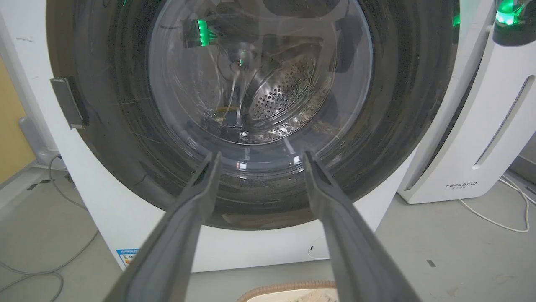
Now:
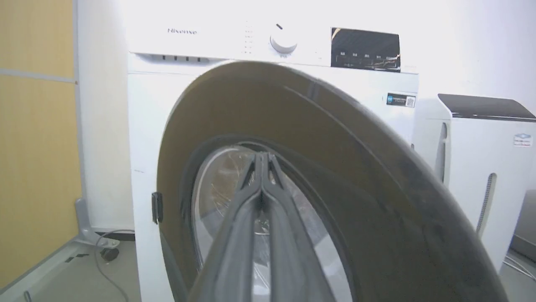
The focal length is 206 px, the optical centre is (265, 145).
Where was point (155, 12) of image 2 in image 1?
out of view
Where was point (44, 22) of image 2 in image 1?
out of view
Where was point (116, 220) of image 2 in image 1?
hidden
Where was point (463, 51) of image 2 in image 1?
out of view
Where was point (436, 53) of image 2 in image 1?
out of view
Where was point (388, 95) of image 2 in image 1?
out of view
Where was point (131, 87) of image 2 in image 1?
out of view
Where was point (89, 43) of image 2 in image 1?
out of view
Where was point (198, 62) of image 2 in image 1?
out of view
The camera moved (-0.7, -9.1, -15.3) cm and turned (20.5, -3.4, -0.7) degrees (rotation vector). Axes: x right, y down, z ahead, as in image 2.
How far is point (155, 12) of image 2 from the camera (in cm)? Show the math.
Same point in image 1: out of view, so can't triangulate
Estimated depth ≈ 41.2 cm
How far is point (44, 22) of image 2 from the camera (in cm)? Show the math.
Same point in image 1: out of view, so can't triangulate
Estimated depth ≈ 69.6 cm
